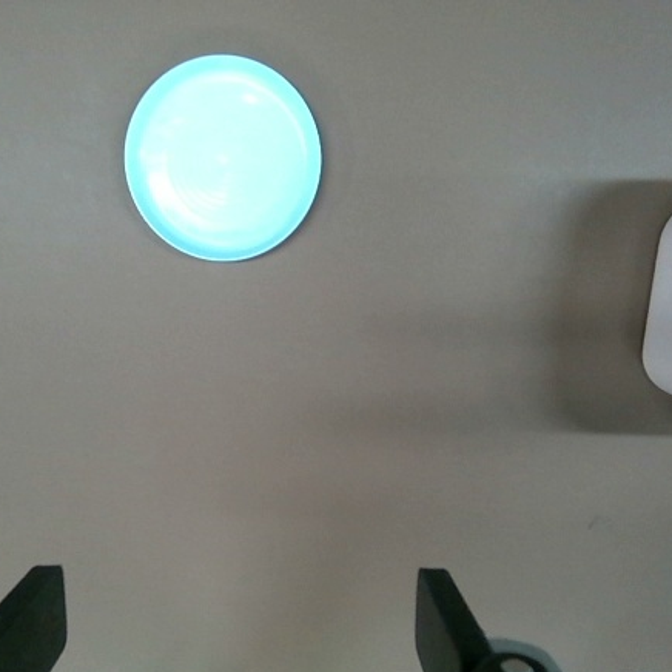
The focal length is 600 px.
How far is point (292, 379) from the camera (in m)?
0.62
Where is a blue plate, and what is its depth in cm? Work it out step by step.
Location: (222, 142)
Edge pixels: (223, 56), (223, 259)
Span in the image = 259 − 56 = 203 px
True span ≈ 18.3 cm
Depth = focal length × true span / span in the image = 600 × 18.3 / 203 = 54.1 cm
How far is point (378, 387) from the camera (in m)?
0.62
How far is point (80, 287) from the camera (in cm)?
60.4
